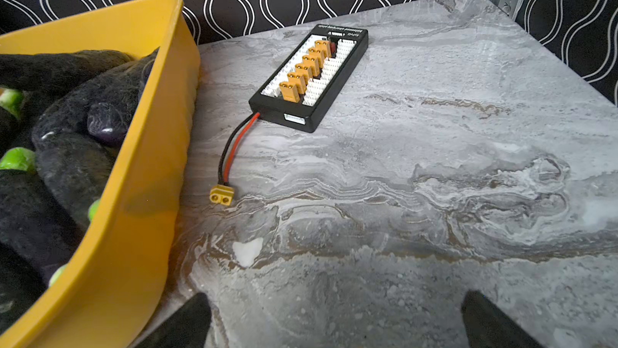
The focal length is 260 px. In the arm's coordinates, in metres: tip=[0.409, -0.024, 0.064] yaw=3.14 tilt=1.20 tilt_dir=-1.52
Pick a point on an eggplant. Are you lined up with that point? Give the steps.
Eggplant: pixel (54, 74)
Spot straight below the gripper: (354, 337)
Gap right in the picture ≈ -0.267 m
Gap up in the picture ≈ 0.186 m
Picture right, in the arm's axes = (cos(yaw), sin(yaw)) = (cos(3.14), sin(3.14)) = (-1.000, 0.002)
Picture up, in the arm's axes = (-sin(yaw), cos(yaw)) = (-0.002, -1.000)
Move = gap right × picture right + gap up × picture up = -0.267 × (-1.000, 0.002) + 0.186 × (-0.002, -1.000) = (0.267, -0.187) m
Goal = tip + move = (0.409, -0.024) + (0.267, -0.187) = (0.676, -0.211) m
Length of the move = √(0.267² + (-0.187)²) = 0.326 m
Lined up (within 0.02 m)? 0.326 ≥ 0.02, so no
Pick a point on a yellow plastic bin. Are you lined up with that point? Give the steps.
Yellow plastic bin: pixel (87, 317)
Spot straight below the gripper: (354, 337)
Gap right in the picture ≈ -0.108 m
Gap up in the picture ≈ 0.000 m
Picture right, in the arm's axes = (cos(yaw), sin(yaw)) = (cos(3.14), sin(3.14)) = (-1.000, 0.002)
Picture up, in the arm's axes = (-sin(yaw), cos(yaw)) = (-0.002, -1.000)
Move = gap right × picture right + gap up × picture up = -0.108 × (-1.000, 0.002) + 0.000 × (-0.002, -1.000) = (0.108, 0.000) m
Goal = tip + move = (0.409, -0.024) + (0.108, 0.000) = (0.517, -0.024) m
Length of the move = √(0.108² + 0.000²) = 0.108 m
Lined up (within 0.02 m)? 0.108 ≥ 0.02, so no
